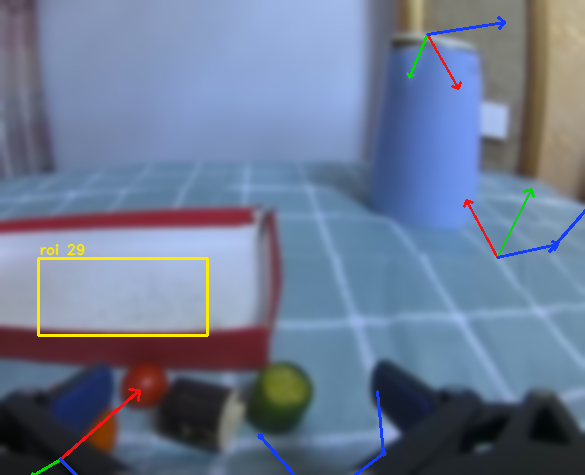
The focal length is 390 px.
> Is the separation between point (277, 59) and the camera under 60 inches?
yes
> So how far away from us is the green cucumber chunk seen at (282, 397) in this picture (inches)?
7.4 inches
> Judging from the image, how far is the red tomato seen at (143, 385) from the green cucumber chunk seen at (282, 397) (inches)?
3.0 inches
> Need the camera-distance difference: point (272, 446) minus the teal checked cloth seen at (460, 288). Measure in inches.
-5.9 inches
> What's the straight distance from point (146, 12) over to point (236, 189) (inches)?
34.1 inches
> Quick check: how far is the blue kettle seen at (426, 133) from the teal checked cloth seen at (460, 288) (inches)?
7.4 inches
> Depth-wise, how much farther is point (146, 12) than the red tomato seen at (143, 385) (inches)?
32.8 inches
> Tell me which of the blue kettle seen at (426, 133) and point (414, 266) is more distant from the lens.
the blue kettle seen at (426, 133)
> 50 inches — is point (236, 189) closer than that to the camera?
yes
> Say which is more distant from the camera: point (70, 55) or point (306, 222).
point (70, 55)
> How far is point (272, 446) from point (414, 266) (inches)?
9.3 inches
